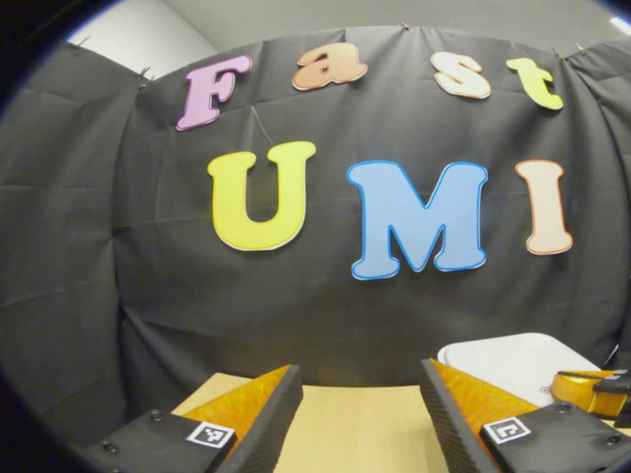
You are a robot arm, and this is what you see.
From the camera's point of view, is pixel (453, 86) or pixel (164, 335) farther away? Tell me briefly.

Pixel (164, 335), I'd say.

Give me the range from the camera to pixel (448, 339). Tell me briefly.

About 44.2 cm.

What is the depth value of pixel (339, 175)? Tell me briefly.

49.2 cm, roughly.

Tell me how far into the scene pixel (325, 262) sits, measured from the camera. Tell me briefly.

Its depth is about 49.6 cm.

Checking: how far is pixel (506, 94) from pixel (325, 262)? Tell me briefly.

Approximately 59.2 cm.

